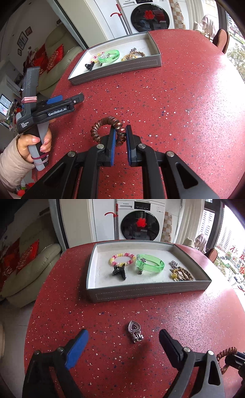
The grey tray at (147, 291) appears at a camera distance of 16 cm.
In the comparison between the washing machine at (140, 225) and the red speckled table at (191, 321), the closer to the camera is the red speckled table.
The scene depth at the silver heart pendant at (135, 332) is 13 cm.
